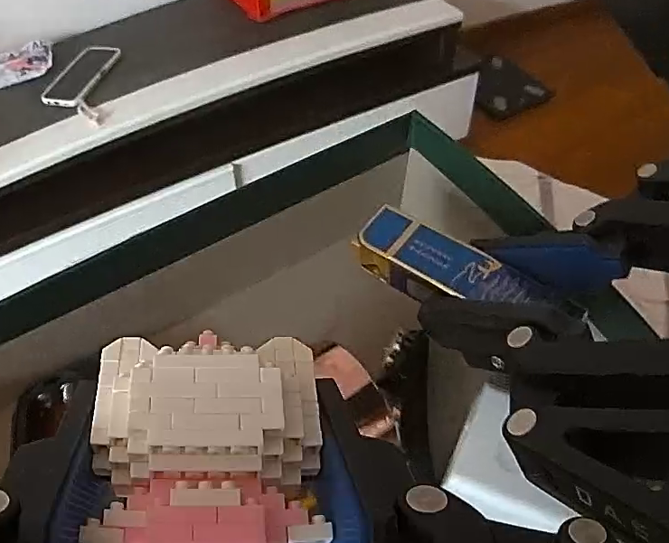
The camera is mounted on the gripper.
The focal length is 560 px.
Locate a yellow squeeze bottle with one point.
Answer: I don't see a yellow squeeze bottle.
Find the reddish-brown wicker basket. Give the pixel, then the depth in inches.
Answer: I can't find the reddish-brown wicker basket in this picture.
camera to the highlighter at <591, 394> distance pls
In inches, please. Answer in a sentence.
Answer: I can't answer that: there isn't a highlighter in the photo.
Are the camera and the spot at <183, 175> less than 70 inches apart? Write 1 for yes and 0 for no.
Answer: 1
Check whether the spot at <92, 234> lies at a greater depth than the spot at <333, 413>. Write 1 for yes and 0 for no.
Answer: 1
